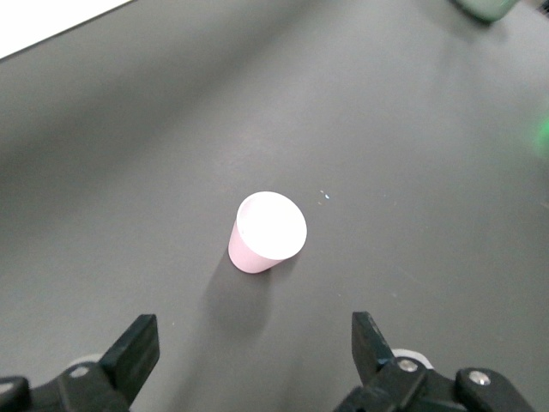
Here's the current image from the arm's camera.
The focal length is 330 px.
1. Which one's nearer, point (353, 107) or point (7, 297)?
point (7, 297)
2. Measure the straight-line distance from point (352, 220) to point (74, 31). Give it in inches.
19.1 inches
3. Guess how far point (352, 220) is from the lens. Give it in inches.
19.4 inches
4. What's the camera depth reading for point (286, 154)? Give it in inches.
19.9 inches
